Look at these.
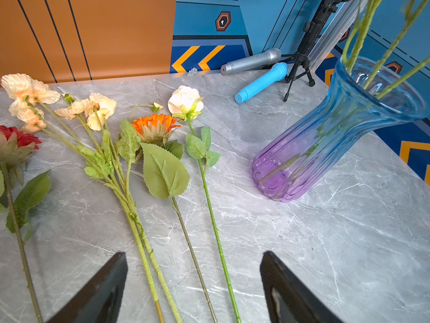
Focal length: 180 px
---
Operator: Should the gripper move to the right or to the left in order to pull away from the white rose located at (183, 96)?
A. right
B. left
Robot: A
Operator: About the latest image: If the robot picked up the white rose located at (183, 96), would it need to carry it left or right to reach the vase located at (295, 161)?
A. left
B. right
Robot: B
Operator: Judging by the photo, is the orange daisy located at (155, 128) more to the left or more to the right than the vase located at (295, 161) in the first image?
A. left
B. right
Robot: A
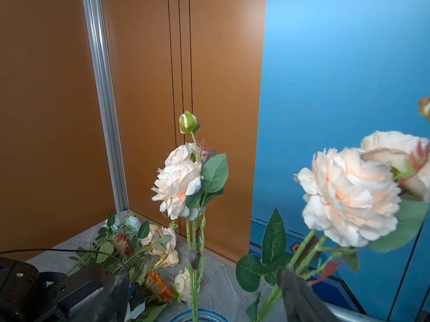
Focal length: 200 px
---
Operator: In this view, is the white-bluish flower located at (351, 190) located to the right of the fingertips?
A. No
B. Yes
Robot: B
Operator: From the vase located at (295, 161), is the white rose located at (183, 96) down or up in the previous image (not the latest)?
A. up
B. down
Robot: A
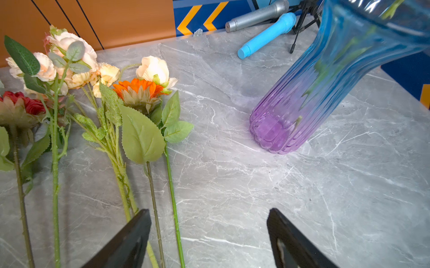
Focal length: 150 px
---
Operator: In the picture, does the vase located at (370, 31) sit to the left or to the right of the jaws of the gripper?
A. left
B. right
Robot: B
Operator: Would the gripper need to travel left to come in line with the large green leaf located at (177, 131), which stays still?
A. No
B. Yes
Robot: B
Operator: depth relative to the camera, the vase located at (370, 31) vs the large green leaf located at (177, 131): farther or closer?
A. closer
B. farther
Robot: A
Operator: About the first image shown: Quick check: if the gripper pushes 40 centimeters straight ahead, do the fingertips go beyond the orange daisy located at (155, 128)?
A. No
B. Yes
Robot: B
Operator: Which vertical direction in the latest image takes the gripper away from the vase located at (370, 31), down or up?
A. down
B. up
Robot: A
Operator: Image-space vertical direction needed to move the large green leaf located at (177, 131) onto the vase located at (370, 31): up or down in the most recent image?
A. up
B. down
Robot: A
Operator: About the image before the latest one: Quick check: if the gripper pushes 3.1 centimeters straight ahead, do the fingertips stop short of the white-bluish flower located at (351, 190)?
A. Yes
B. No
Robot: A
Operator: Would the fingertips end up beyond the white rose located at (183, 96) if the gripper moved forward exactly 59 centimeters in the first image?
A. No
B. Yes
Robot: B
